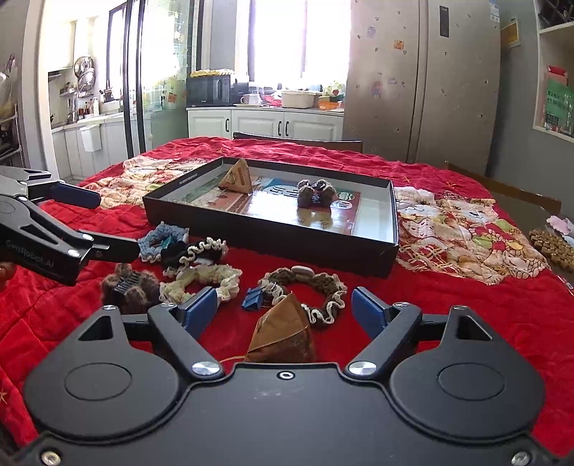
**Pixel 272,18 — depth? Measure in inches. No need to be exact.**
76 in

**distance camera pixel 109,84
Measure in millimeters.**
2741 mm

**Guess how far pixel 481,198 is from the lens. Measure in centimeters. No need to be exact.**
47 cm

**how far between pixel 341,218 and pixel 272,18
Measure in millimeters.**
2465 mm

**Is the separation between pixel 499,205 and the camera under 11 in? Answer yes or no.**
no

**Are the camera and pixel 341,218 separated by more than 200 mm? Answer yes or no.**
yes

